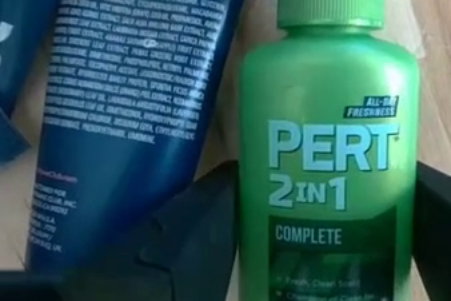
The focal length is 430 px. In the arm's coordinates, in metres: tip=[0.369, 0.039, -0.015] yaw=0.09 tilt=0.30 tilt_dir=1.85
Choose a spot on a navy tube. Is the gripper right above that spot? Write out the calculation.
Navy tube: pixel (138, 60)
Where the gripper would land: (327, 174)
Error right in the image ≈ -0.038 m
Error up in the image ≈ 0.028 m
Image right, in the arm's axes = (cos(yaw), sin(yaw)) = (cos(0.09), sin(0.09)) = (0.996, 0.090)
Image up, in the arm's axes = (-sin(yaw), cos(yaw)) = (-0.090, 0.996)
Move = error right × image right + error up × image up = -0.038 × (0.996, 0.090) + 0.028 × (-0.090, 0.996) = (-0.040, 0.024) m
Target = tip + move = (0.369, 0.039) + (-0.040, 0.024) = (0.329, 0.063) m
Distance to move = √((-0.040)² + 0.024²) = 0.047 m
Lined up (within 0.02 m)? 0.047 ≥ 0.02, so no
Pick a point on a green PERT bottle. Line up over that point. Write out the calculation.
Green PERT bottle: pixel (327, 129)
Where the gripper would land: (327, 174)
Error right in the image ≈ -0.002 m
Error up in the image ≈ 0.015 m
Image right, in the arm's axes = (cos(yaw), sin(yaw)) = (cos(0.09), sin(0.09)) = (0.996, 0.090)
Image up, in the arm's axes = (-sin(yaw), cos(yaw)) = (-0.090, 0.996)
Move = error right × image right + error up × image up = -0.002 × (0.996, 0.090) + 0.015 × (-0.090, 0.996) = (-0.003, 0.015) m
Target = tip + move = (0.369, 0.039) + (-0.003, 0.015) = (0.366, 0.054) m
Distance to move = √((-0.003)² + 0.015²) = 0.015 m
Already lined up (within 0.02 m)? 0.015 < 0.02, so yes
